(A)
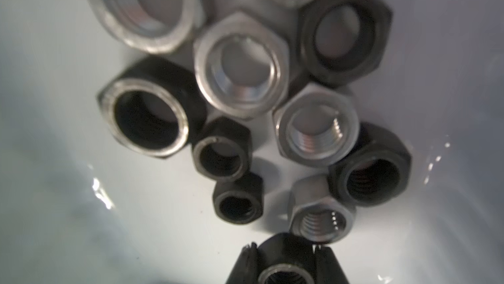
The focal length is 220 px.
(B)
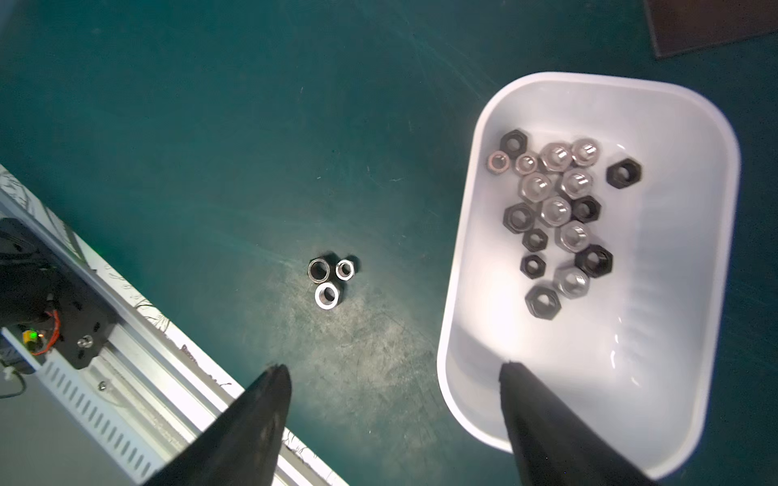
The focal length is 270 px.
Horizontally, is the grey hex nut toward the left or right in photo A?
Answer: left
